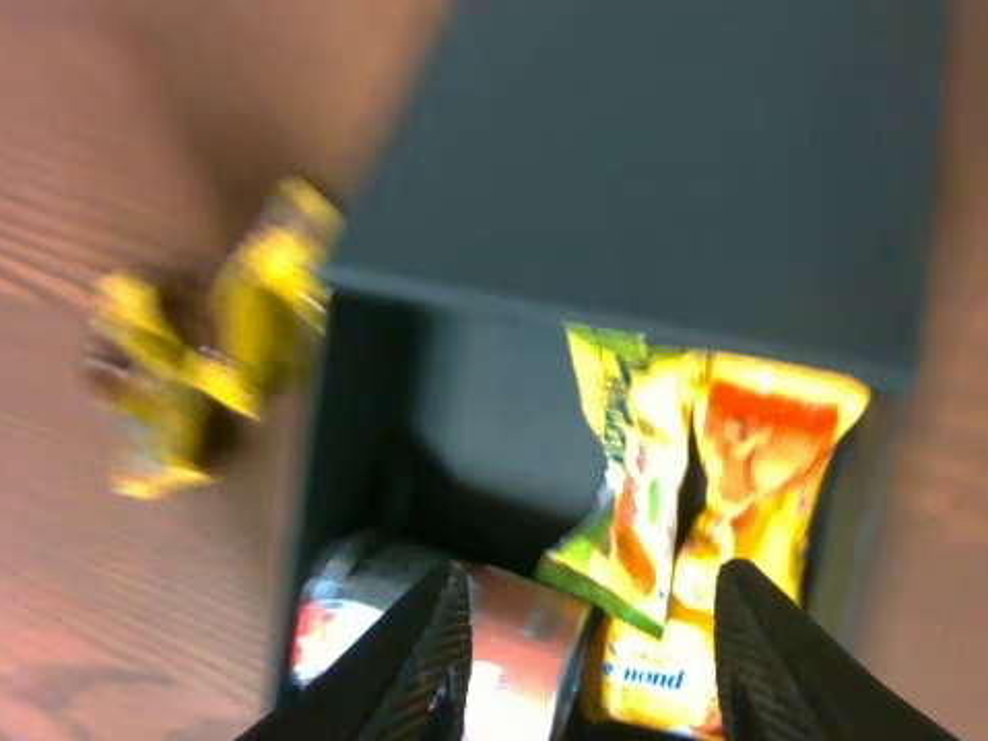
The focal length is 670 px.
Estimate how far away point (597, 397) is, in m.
0.249
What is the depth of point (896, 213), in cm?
21.8
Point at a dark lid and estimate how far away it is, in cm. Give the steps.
Position in the image: (656, 172)
Edges: (413, 102), (933, 197)
Apparent size = √((933 − 413)² + (197 − 102)²) = 529 px
Real size ≈ 19.3 cm
Distance = focal length × real size ÷ apparent size = 670 × 19.3 ÷ 529 = 24.4 cm
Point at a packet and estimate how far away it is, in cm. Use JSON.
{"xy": [611, 562], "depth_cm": 25.9}
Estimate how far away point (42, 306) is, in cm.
36.6
